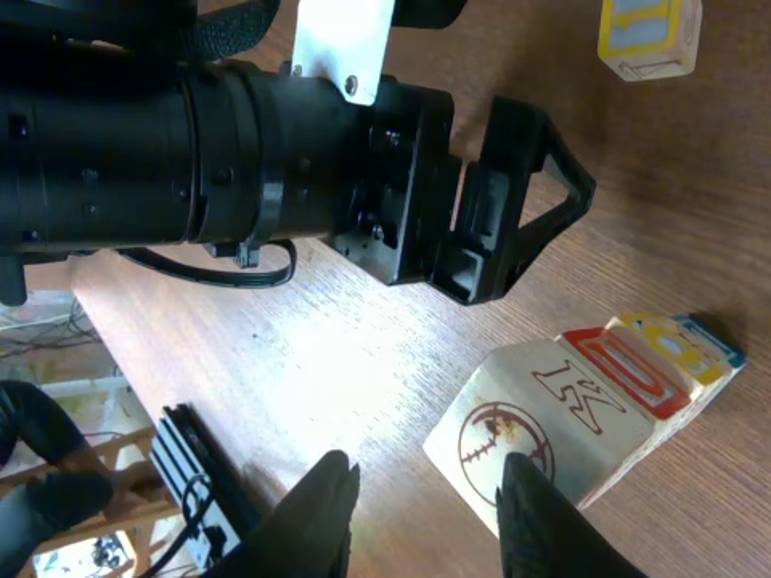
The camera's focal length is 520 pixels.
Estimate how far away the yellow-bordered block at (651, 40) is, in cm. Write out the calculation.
True size: about 3.9 cm
Opposite edges: (599, 40), (697, 40)
Apparent size = 697 - 599 = 98 px
Distance = focal length * true size / apparent size = 520 * 3.9 / 98 = 20.7 cm
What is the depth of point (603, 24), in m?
0.21
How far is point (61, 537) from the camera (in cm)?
129.2
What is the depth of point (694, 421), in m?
0.21
